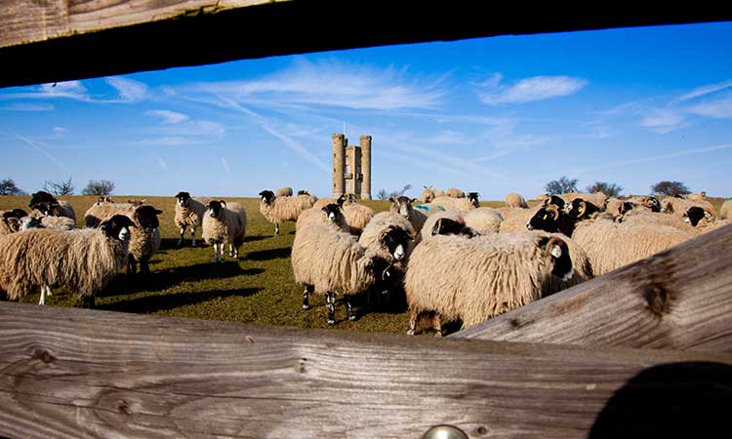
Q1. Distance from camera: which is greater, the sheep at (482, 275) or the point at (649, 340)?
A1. sheep at (482, 275)

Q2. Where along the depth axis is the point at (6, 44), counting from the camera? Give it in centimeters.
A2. 128.1

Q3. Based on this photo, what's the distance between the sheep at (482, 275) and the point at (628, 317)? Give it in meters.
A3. 1.768

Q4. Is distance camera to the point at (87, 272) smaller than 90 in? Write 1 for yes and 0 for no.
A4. 0

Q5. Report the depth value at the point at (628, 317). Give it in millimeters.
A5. 1242

